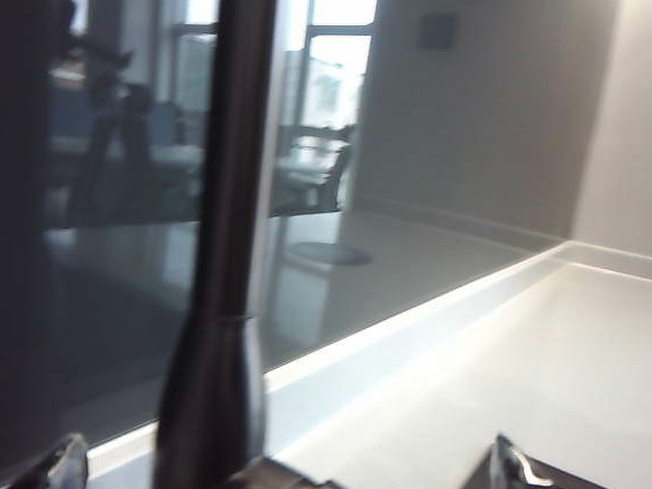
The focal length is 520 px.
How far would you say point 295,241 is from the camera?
37.2 centimetres

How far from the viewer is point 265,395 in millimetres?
197

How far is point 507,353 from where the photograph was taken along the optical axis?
23.41 inches

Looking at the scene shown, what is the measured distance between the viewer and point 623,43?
1133 mm

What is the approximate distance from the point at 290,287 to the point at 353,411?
121 millimetres

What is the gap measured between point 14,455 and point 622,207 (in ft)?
4.04

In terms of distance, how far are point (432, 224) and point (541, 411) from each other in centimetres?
21.5

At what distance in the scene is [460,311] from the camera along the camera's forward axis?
62.1cm

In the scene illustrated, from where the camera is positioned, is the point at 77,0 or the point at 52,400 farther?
the point at 52,400

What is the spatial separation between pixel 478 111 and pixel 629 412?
1.170 feet

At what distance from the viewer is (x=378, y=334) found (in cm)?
45.9

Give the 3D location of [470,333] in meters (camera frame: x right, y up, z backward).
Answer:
(0.180, -0.111, -0.647)

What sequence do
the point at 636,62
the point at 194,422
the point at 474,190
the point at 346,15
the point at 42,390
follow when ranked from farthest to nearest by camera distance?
the point at 636,62 → the point at 474,190 → the point at 346,15 → the point at 42,390 → the point at 194,422

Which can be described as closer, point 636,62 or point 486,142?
point 486,142

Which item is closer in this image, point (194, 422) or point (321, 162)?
point (194, 422)

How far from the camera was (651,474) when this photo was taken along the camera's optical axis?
383 mm

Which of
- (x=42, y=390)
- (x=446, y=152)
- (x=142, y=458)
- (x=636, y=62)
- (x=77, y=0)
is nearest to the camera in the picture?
(x=77, y=0)

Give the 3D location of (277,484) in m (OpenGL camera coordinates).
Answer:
(-0.017, -0.082, -0.179)

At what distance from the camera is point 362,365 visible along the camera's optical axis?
0.44 m

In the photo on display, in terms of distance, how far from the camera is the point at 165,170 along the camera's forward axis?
10.30 inches

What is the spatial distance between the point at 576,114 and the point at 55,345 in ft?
3.37

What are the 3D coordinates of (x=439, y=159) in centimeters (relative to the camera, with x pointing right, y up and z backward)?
(12.1, 9.1, -55.4)

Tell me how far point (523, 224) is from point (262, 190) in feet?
2.50
